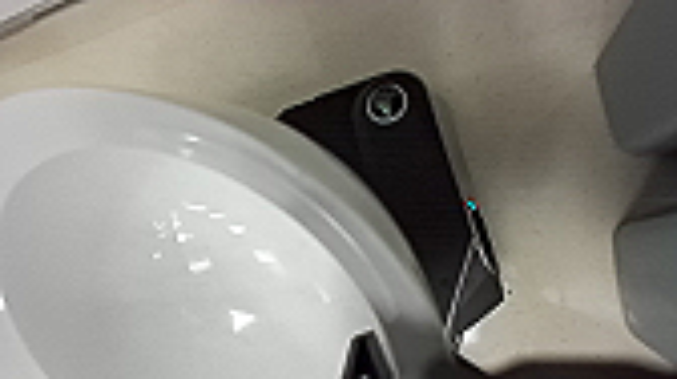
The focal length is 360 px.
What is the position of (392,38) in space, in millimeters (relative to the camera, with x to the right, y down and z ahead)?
(129, -353, 849)

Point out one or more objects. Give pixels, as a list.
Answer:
- whitish bowl [175,251]

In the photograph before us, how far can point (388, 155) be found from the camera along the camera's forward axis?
1.641 ft

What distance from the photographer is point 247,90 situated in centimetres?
87.7

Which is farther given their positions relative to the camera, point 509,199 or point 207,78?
point 207,78

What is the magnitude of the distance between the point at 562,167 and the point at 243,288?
0.749m

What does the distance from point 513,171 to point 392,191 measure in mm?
393

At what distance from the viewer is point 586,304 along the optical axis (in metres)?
0.668

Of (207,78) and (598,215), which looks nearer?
(598,215)

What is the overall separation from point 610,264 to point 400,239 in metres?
0.703

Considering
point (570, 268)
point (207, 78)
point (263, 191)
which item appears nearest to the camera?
point (263, 191)

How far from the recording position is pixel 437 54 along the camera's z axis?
0.805 m

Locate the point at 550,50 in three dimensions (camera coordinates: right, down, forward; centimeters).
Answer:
(43.8, -28.8, 75.0)

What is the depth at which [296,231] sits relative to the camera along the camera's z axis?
0.577 ft

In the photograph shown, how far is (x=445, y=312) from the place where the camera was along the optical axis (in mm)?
472

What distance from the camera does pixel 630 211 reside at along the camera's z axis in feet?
2.182

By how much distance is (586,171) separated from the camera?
71.9cm

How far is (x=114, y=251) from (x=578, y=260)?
0.748 meters
